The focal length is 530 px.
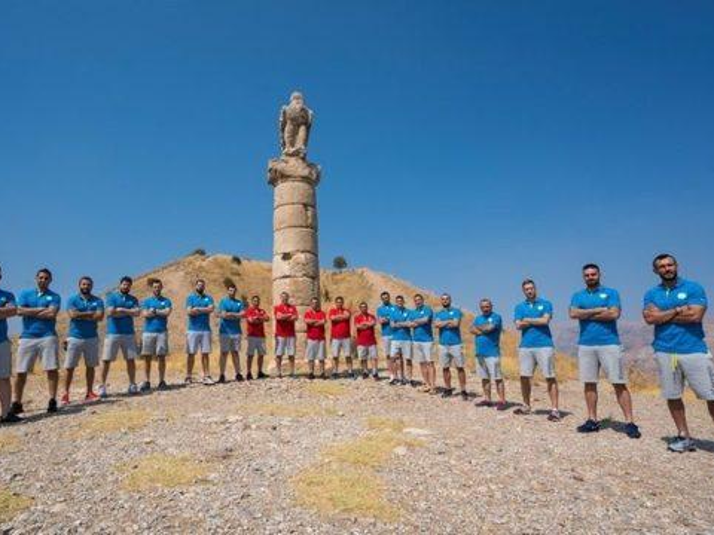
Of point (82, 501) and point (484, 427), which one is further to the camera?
point (484, 427)

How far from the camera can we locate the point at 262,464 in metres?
5.71

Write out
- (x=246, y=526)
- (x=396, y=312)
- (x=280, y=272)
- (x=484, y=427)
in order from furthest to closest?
(x=280, y=272)
(x=396, y=312)
(x=484, y=427)
(x=246, y=526)

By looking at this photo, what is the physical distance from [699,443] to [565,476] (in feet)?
11.2

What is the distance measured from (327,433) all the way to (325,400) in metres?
3.15

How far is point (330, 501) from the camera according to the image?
15.1ft

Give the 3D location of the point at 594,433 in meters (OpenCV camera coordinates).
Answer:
(3.48, 2.45, 8.11)

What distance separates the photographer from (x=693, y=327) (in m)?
7.14

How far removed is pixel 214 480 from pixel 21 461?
2489 millimetres

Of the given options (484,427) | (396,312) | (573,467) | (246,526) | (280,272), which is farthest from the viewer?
(280,272)

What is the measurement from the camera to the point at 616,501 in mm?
4960

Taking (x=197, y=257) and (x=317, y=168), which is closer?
(x=317, y=168)

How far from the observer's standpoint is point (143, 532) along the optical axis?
391cm

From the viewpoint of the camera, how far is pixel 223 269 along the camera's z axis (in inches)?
1948

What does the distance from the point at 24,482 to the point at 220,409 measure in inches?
167

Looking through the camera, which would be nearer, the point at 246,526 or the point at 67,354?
the point at 246,526

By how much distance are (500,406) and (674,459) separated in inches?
150

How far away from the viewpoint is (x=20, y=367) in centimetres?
861

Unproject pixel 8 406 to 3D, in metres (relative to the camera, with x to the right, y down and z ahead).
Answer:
(-5.66, 2.26, 8.24)

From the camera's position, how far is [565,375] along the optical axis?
60.9 feet

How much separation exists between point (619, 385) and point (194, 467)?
20.3ft

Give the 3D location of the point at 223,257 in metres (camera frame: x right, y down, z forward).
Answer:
(-13.22, -0.96, 51.75)

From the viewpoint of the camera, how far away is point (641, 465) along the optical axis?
20.4ft
